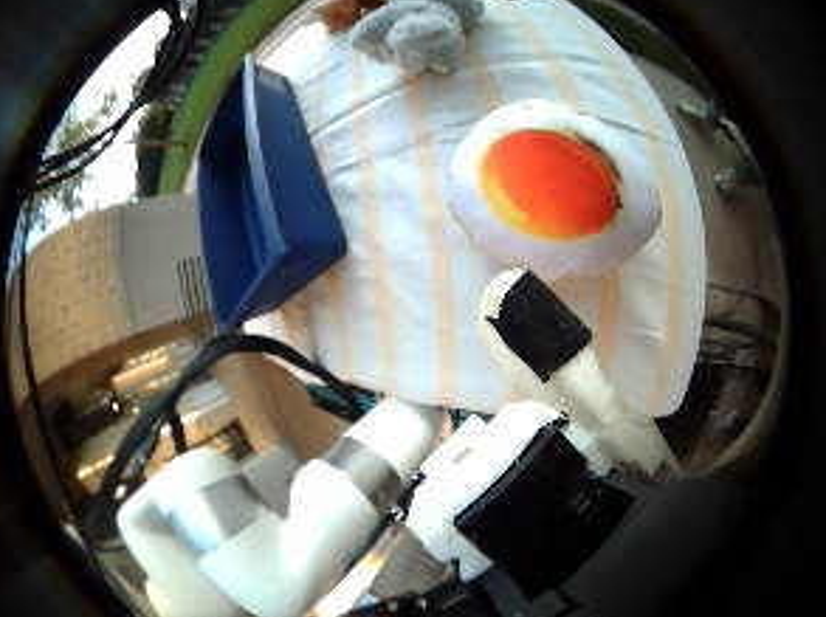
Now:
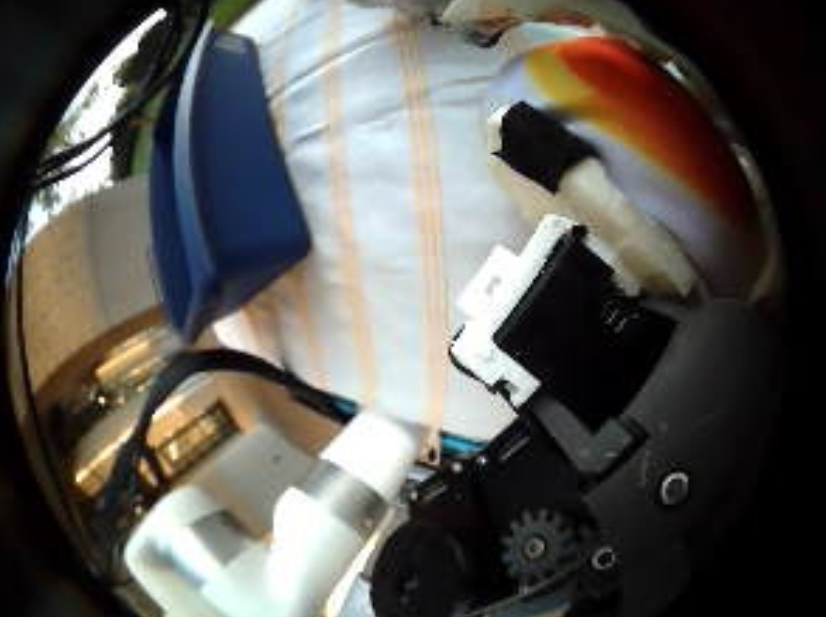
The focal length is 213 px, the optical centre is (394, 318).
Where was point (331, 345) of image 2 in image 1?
[358, 333]
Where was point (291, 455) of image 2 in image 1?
hidden
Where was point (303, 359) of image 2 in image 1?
[331, 351]
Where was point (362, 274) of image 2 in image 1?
[386, 270]
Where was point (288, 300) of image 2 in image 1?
[323, 298]
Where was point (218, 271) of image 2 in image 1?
[285, 248]
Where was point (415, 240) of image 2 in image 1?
[426, 240]
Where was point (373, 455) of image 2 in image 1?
[392, 434]
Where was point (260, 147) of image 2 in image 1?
[308, 174]
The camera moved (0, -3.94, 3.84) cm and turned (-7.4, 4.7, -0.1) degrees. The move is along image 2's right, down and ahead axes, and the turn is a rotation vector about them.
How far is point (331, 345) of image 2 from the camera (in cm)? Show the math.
In image 1: (358, 333)
Lens distortion: small
Without the rotation = (358, 333) rotated by (7.4, -4.7, 0.1) degrees = (340, 305)
Shift in y = 305 - 345 = -40 px
Pixels from centre = 305 - 318 = -13 px
Depth = (focal length · move down - pixels from centre · move ahead) / shift = (213 · (-3.94) - (-13) · 3.84) / (-40) = (-839.22 - (-49.92)) / (-40) = -789.3 / (-40) = 19.7 cm
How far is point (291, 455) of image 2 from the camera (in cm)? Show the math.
In image 1: hidden, so can't triangulate
Depth ≈ 295.3 cm
